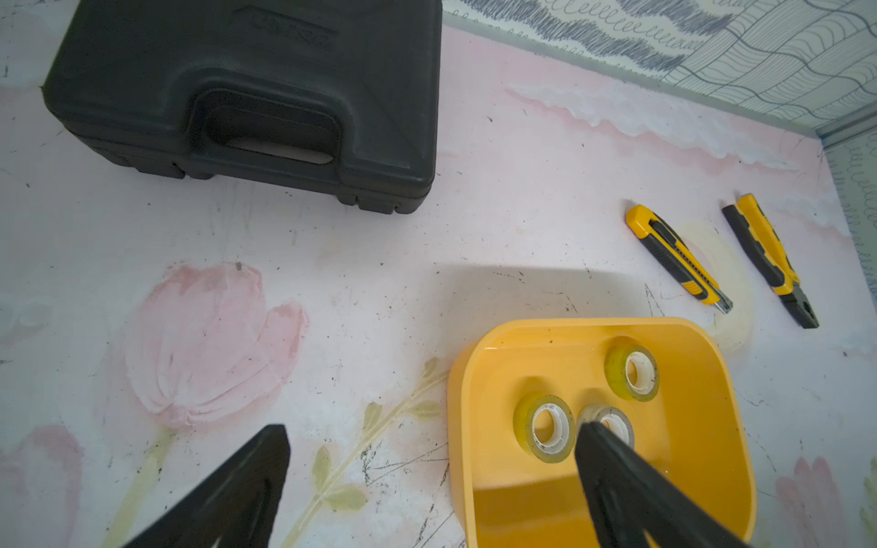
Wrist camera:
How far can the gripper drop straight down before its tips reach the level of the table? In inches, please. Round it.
about 6 in
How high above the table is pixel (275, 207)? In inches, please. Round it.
about 0 in
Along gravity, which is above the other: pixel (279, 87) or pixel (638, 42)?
pixel (279, 87)
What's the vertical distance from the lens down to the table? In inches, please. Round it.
about 10 in
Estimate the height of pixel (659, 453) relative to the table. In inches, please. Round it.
about 0 in
